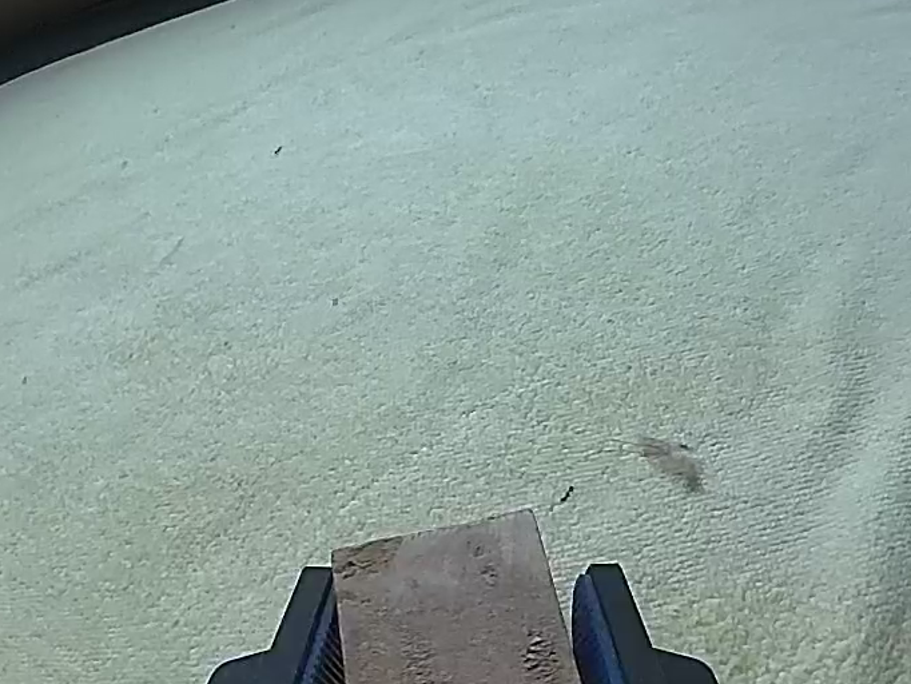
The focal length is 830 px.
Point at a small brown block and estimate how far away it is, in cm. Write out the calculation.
Location: (458, 669)
Edges: (346, 676), (565, 631)
Span in the image = sqrt((565 - 346)**2 + (676 - 631)**2) = 224 px
Physical span ~ 3.1 cm
Depth = focal length * physical span / span in the image = 830 * 3.1 / 224 = 11.5 cm
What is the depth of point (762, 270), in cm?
21.6
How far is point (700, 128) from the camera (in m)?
0.262
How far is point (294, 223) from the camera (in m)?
0.265
